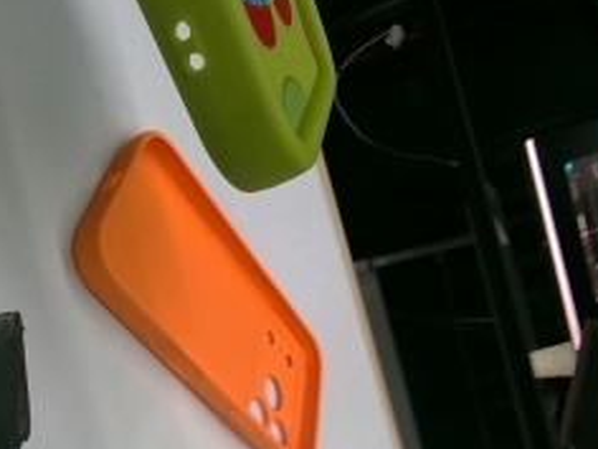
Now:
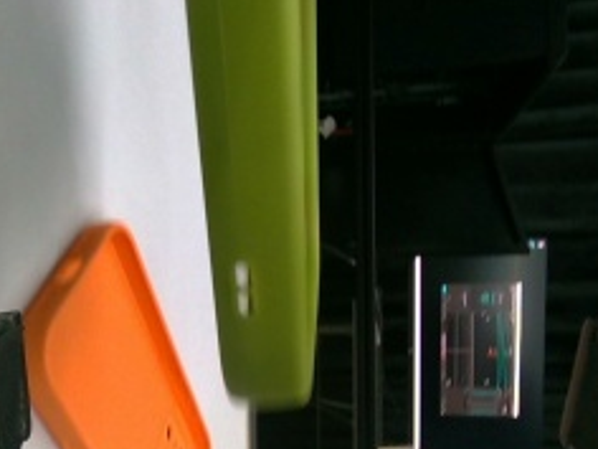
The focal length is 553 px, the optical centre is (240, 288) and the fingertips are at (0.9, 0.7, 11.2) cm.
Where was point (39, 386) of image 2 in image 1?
[104, 286]
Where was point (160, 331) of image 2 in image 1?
[228, 231]
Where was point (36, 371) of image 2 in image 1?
[96, 272]
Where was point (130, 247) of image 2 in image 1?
[171, 151]
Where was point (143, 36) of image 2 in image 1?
out of view
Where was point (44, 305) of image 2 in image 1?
[94, 211]
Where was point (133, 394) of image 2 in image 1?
[217, 298]
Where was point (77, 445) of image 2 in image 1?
[164, 343]
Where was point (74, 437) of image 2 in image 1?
[160, 336]
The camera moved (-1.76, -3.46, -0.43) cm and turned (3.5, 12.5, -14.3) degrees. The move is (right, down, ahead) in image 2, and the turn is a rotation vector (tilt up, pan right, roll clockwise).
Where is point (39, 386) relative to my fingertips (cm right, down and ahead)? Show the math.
In image 1: (104, 286)
Lens distortion: small
Without the rotation = (104, 286) rotated by (-3.5, -12.5, 14.3) degrees = (-31, 269)
Disparity in y = 269 − 386 = -117 px
Pixels from centre = 269 − 288 = -19 px
Depth = (focal length × move down − pixels from centre × move ahead) ÷ disparity = (553 × (-3.46) − (-19) × (-0.43)) ÷ (-117) = (-1913.38 − 8.17) ÷ (-117) = -1921.55 ÷ (-117) = 16.4 cm
Right of the camera = (x − centre x) × depth ÷ focal length = (39 − 240) × 16.4 ÷ 553 = -6.0 cm
Down from the camera = (y − centre y) × depth ÷ focal length = (386 − 288) × 16.4 ÷ 553 = 2.9 cm
Offset = (right, down, depth) − fingertips = (-6.0, 2.9, 16.4) − (0.9, 0.7, 11.2) = (-6.9, 2.2, 5.2) cm
Is that point where the fingertips would close? no
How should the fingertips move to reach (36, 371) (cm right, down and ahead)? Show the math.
In image 1: (96, 272)
Lens distortion: small
Without the rotation = (96, 272) rotated by (-3.5, -12.5, 14.3) degrees = (-36, 252)
Disparity in y = 252 − 371 = -119 px
Pixels from centre = 252 − 288 = -36 px
Depth = (focal length × move down − pixels from centre × move ahead) ÷ disparity = (553 × (-3.46) − (-36) × (-0.43)) ÷ (-119) = (-1913.38 − 15.48) ÷ (-119) = -1928.86 ÷ (-119) = 16.2 cm
Right of the camera = (x − centre x) × depth ÷ focal length = (36 − 240) × 16.2 ÷ 553 = -6.0 cm
Down from the camera = (y − centre y) × depth ÷ focal length = (371 − 288) × 16.2 ÷ 553 = 2.4 cm
Offset = (right, down, depth) − fingertips = (-6.0, 2.4, 16.2) − (0.9, 0.7, 11.2) = (-6.9, 1.7, 5.0) cm
Is that point where the fingertips would close? no
